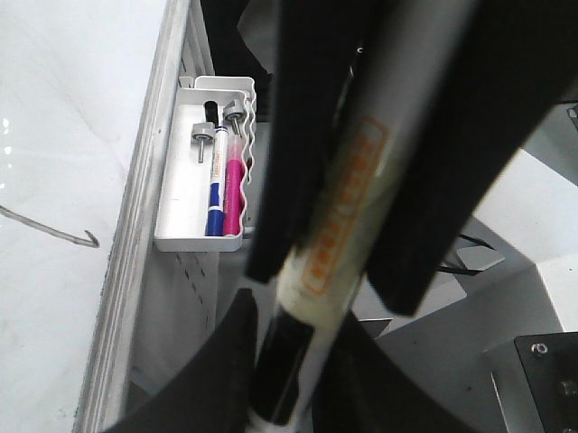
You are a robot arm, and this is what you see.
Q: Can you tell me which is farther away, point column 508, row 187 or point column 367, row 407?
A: point column 508, row 187
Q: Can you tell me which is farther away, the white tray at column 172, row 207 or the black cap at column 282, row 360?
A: the white tray
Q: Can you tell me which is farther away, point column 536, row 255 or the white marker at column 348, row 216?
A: point column 536, row 255
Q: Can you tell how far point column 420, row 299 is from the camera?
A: 7.9 cm
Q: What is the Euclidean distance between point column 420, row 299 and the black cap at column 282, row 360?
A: 2.9 cm
